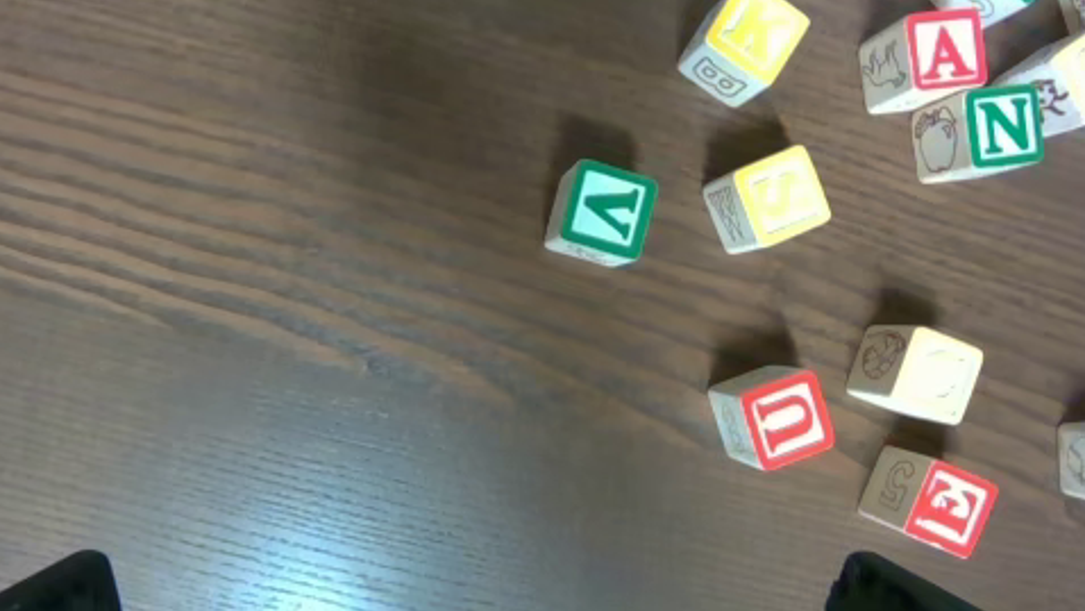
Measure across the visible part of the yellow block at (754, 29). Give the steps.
Actual size ≈ 3.0 cm
Opposite edges: (723, 8), (791, 53)
Size in the image = √((791 − 723)² + (53 − 8)²) = 82 px
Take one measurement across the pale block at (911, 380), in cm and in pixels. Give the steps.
Actual size ≈ 3.2 cm
Opposite edges: (901, 411), (930, 330)
Size in the image = √((930 − 901)² + (411 − 330)²) = 86 px
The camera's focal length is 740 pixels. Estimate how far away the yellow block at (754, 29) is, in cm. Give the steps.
Distance from the camera = focal length × actual size ÷ size in the image = 740 × 3.0 ÷ 82 = 27.1 cm
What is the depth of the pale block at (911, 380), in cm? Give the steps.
Distance from the camera = focal length × actual size ÷ size in the image = 740 × 3.2 ÷ 86 = 27.5 cm
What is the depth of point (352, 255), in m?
0.285
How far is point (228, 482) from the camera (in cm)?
28.2
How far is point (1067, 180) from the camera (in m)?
0.307
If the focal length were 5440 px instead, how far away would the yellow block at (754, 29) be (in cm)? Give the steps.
Distance from the camera = focal length × actual size ÷ size in the image = 5440 × 3.0 ÷ 82 = 199.0 cm
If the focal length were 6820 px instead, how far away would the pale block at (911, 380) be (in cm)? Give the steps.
Distance from the camera = focal length × actual size ÷ size in the image = 6820 × 3.2 ÷ 86 = 253.8 cm
